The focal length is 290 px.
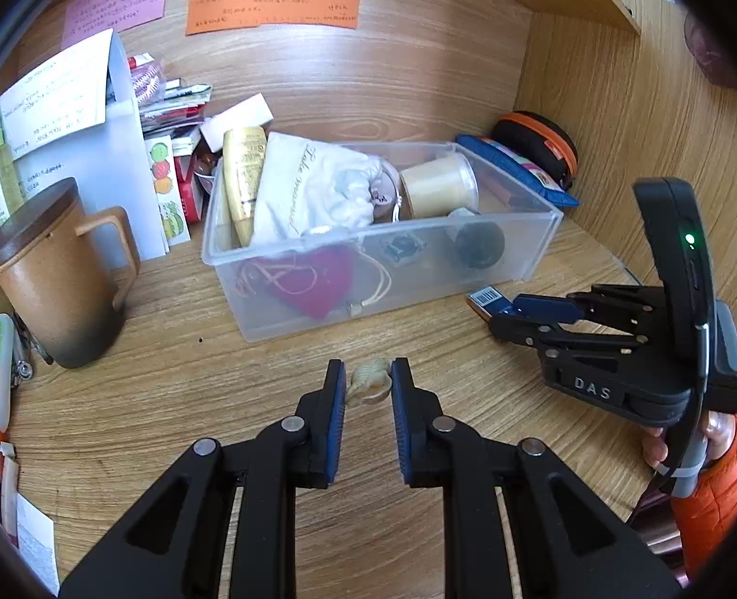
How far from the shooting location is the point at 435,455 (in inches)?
2.78

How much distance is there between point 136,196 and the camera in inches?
7.28

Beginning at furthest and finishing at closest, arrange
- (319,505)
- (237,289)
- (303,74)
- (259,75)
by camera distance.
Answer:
(303,74)
(259,75)
(237,289)
(319,505)

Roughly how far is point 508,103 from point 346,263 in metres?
0.493

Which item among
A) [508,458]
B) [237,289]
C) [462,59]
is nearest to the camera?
[508,458]

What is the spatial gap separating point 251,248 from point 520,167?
36.9cm

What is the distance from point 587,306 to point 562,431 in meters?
0.088

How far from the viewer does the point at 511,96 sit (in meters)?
0.389

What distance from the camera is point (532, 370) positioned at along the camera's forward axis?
18.1cm

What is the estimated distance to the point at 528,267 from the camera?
242mm

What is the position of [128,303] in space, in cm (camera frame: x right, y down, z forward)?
(-20.0, 0.4, 18.4)

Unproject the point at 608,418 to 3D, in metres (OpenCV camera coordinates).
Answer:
(0.179, 0.090, 0.150)

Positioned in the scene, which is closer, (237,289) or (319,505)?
(319,505)

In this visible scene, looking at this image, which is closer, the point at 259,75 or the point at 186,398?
the point at 186,398

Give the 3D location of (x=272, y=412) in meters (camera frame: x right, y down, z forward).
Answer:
(-0.053, 0.063, 0.147)

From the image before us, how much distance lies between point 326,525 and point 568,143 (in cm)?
50.2

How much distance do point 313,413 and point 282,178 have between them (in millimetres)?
174

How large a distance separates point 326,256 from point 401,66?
1.140 feet

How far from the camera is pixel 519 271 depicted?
0.241 m

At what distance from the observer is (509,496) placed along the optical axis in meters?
0.062

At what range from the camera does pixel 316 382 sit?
164mm

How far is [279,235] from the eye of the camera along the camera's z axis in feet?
0.678

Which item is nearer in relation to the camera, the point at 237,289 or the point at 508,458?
the point at 508,458
